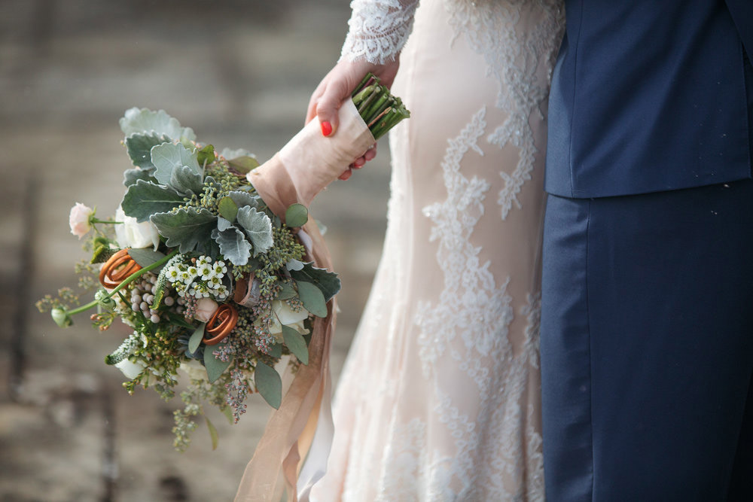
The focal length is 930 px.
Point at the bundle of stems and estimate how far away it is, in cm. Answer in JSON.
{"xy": [378, 105], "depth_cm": 86.8}
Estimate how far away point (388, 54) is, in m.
0.878
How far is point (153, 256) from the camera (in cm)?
84.9
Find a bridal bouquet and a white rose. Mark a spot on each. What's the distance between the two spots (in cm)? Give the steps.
Bridal bouquet: at (218, 259), depth ≈ 84.4 cm
White rose: at (135, 232), depth ≈ 84.8 cm
Difference across the image ≈ 8.0 cm
Depth difference = 84.8 − 84.4 = 0.4 cm
Distance = √(difference across the image² + depth difference²) = √(8.0² + 0.4²) = 8.0 cm
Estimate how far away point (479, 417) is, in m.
0.919
